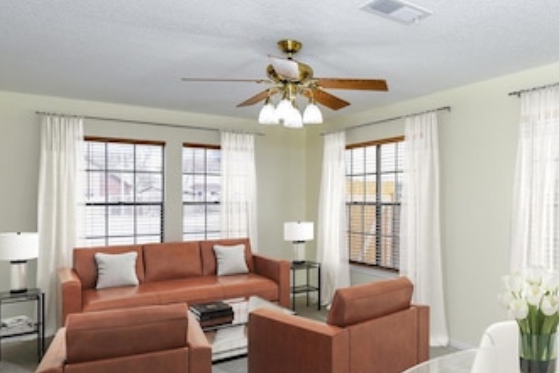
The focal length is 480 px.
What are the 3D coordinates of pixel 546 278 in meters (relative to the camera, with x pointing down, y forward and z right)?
(0.37, 1.75, 1.08)

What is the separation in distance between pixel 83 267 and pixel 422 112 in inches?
160

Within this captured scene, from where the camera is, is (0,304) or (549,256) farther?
(0,304)

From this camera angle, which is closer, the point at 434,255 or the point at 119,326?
the point at 119,326

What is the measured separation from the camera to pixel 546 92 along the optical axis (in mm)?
3601

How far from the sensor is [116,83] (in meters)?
5.20

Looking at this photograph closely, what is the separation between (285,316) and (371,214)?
3069 millimetres

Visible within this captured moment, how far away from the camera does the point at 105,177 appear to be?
6.41 metres

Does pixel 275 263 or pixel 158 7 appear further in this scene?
pixel 275 263

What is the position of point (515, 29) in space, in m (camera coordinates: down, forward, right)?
(-1.05, 2.99, 1.58)

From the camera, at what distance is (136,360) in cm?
244

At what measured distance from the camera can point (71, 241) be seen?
5884mm

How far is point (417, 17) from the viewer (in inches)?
114

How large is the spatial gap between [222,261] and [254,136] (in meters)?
1.88

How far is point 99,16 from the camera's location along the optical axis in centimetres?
332

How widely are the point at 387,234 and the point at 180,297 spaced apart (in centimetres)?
248

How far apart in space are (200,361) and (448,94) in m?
3.63

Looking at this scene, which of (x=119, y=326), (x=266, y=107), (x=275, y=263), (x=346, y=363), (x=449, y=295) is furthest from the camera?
(x=275, y=263)

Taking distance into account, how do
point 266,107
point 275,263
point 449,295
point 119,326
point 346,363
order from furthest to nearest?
point 275,263 → point 449,295 → point 266,107 → point 346,363 → point 119,326

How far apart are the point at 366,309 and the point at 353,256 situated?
10.9 ft

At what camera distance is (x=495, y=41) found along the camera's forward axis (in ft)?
10.6

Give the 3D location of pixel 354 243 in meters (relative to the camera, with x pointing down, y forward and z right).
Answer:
(0.77, 6.34, 1.05)

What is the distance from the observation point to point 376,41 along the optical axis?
3403 millimetres
